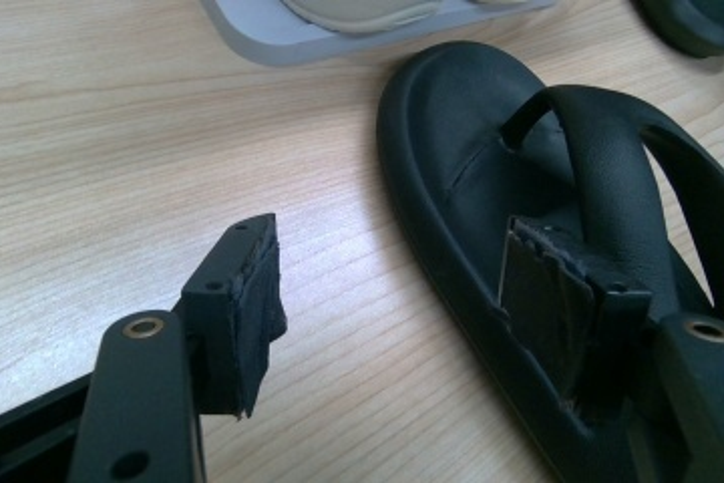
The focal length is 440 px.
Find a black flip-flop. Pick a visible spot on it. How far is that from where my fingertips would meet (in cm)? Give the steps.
Where the fingertips would meet: pixel (387, 249), depth ≈ 11.2 cm
Black flip-flop: pixel (505, 147), depth ≈ 19.6 cm
Forward = object depth − fingertip depth = 19.6 − 11.2 = 8.4 cm
Right of the fingertips ≈ 6.1 cm
Down from the fingertips ≈ -4.4 cm
Total distance = √(forward² + right² + down²) = √(8.4² + 6.1² + (-4.4)²) = 11.3 cm
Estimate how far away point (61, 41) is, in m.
0.167
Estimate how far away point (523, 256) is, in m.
0.096
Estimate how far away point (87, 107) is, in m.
0.160
